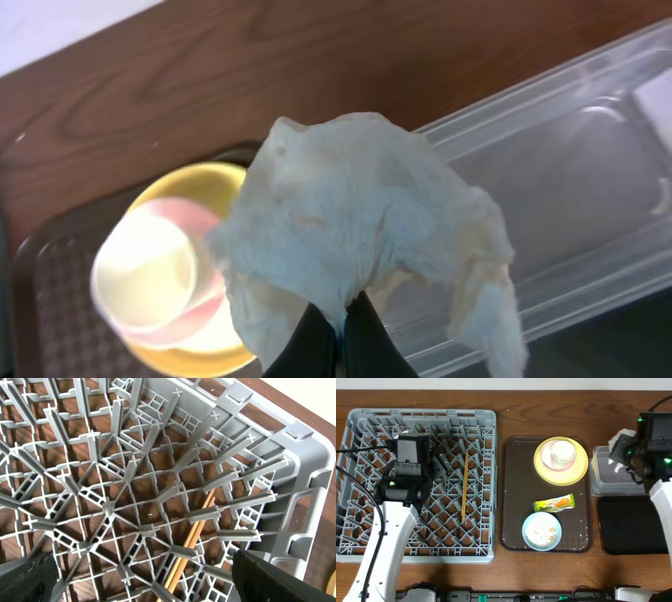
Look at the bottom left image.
How far is the rack at 290,477 from the end of the gripper fingers? A rough figure will do.
0.32 meters from the fingertips.
